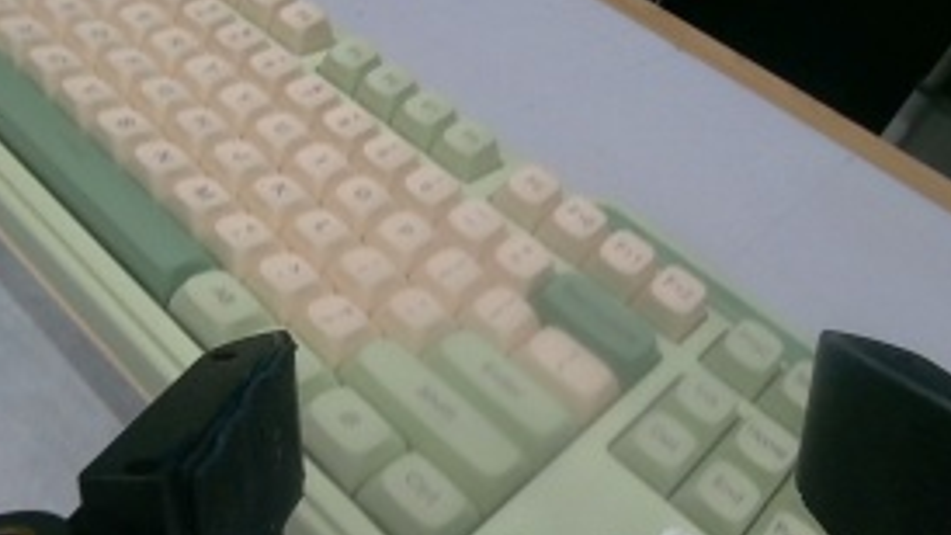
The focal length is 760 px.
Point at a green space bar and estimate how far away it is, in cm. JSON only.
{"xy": [112, 206], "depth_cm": 19.8}
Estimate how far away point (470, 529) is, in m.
0.166
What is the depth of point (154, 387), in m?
0.182
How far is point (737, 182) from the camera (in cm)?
35.8
